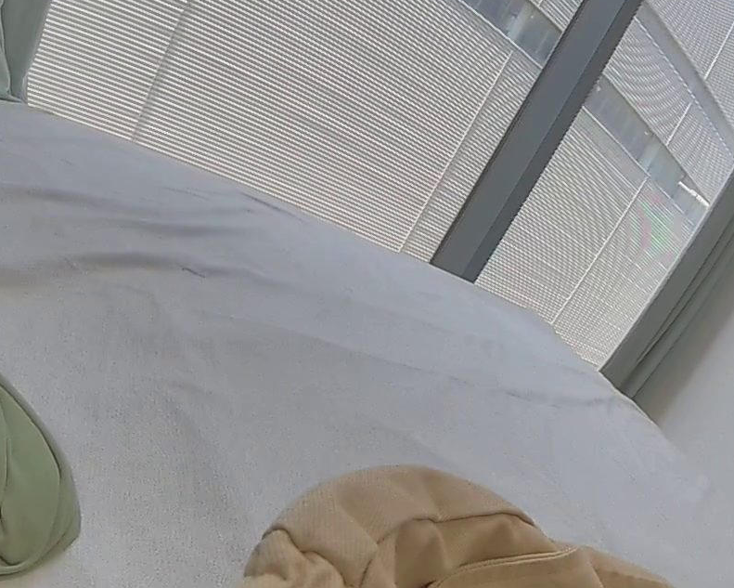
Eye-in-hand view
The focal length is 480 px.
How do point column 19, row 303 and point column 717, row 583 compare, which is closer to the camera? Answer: Point column 19, row 303 is closest.
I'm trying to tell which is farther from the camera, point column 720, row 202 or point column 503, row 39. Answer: Point column 720, row 202 is further.
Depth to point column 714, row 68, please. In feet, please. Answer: 5 feet from the camera.
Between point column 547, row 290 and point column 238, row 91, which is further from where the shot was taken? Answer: That's point column 547, row 290.
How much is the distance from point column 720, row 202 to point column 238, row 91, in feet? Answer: 6 feet
